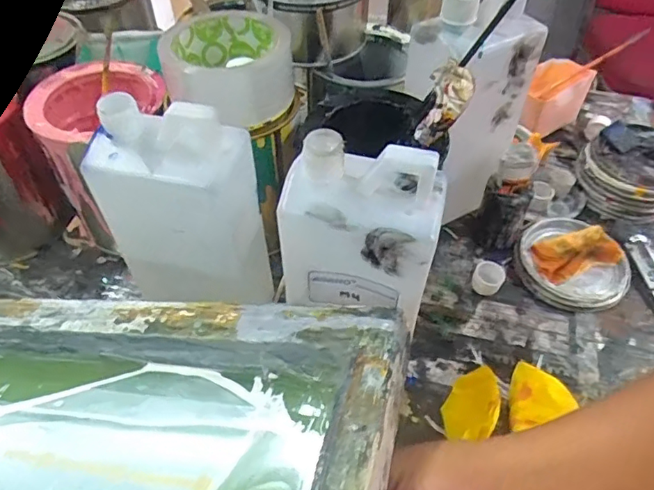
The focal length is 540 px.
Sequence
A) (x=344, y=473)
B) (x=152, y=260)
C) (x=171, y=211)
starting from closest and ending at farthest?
(x=344, y=473)
(x=171, y=211)
(x=152, y=260)

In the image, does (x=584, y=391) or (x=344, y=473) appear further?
(x=584, y=391)

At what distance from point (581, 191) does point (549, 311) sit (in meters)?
0.161

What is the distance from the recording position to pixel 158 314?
13.37 inches

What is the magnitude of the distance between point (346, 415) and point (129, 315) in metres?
0.164

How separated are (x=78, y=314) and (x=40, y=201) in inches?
7.93

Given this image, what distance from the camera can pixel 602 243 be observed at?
0.522m

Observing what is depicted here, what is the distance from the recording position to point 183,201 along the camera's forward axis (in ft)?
1.082

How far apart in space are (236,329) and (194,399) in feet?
0.189

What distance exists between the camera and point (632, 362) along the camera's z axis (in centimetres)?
45.8

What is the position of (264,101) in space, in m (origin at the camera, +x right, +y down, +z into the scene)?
(-0.046, -0.105, 0.394)

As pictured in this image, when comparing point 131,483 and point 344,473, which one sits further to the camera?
point 131,483

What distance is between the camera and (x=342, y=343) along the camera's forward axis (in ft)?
0.957

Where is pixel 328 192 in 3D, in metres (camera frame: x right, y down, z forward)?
(0.001, -0.030, 0.308)

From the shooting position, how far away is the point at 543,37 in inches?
16.46

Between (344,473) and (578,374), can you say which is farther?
(578,374)

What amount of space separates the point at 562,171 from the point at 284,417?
0.438 metres

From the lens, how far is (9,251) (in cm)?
51.1

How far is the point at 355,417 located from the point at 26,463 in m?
0.217

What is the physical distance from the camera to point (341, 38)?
489 millimetres

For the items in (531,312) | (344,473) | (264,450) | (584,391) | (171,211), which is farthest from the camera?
(531,312)

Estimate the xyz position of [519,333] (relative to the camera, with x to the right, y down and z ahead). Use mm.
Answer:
(170, 79, 475)

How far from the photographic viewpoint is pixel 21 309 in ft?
1.233
